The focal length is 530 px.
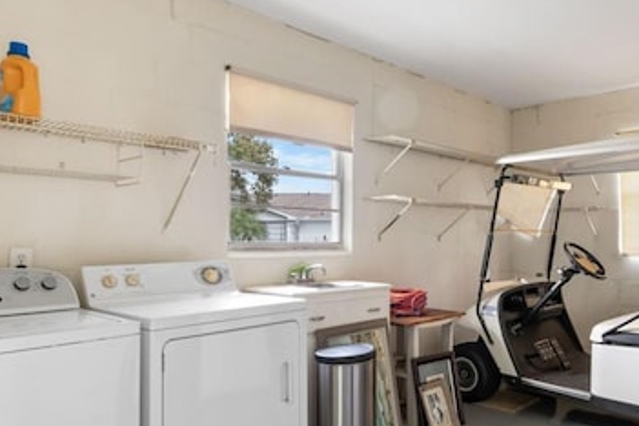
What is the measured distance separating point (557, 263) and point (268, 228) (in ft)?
9.58

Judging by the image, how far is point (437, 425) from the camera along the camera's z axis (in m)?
3.22

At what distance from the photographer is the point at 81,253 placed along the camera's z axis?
2500mm

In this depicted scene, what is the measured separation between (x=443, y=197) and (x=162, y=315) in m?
3.00

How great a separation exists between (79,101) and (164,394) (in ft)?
4.55

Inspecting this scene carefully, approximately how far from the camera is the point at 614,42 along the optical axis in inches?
134

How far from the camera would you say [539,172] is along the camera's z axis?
388 cm

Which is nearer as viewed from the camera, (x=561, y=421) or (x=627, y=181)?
(x=561, y=421)

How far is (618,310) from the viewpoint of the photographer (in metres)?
4.37

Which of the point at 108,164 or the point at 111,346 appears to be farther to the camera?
the point at 108,164

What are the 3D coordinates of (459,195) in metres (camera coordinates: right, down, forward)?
(1.26, -0.15, 4.60)

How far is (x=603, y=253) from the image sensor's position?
446 cm

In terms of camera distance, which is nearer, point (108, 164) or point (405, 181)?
point (108, 164)

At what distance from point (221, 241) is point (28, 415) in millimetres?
1431

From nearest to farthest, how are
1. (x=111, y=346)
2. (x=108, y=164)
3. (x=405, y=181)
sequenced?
(x=111, y=346)
(x=108, y=164)
(x=405, y=181)

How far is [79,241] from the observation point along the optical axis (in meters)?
2.50

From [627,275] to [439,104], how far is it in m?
2.19

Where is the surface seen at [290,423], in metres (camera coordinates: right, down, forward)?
(-0.12, 0.93, 2.32)

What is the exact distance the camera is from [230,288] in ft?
9.21

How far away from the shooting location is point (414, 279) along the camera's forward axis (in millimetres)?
4152

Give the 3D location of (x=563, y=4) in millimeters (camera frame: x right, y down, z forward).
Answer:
(1378, -1168, 2896)

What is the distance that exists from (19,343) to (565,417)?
10.8 ft

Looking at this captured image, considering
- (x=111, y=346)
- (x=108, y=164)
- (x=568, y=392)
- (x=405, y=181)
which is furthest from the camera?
(x=405, y=181)
